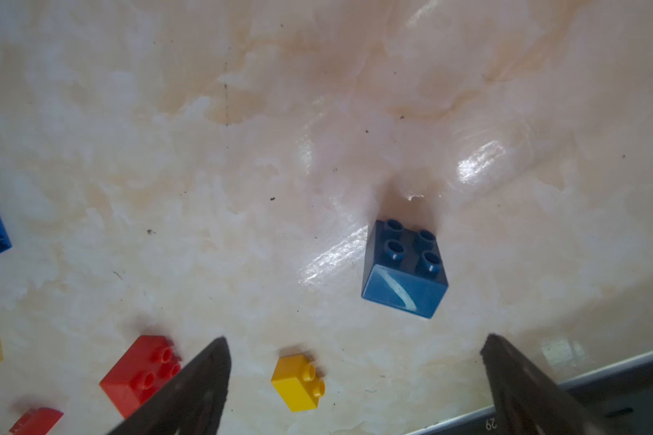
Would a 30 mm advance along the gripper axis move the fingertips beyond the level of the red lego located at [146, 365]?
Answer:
No.
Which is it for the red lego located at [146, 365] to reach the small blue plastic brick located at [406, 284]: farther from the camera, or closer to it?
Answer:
closer
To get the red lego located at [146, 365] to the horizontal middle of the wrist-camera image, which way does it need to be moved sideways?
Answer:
right
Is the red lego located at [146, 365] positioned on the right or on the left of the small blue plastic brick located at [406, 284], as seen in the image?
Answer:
left
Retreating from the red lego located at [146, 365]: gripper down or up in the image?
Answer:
up
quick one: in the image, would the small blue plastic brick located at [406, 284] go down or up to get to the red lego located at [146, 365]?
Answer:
down
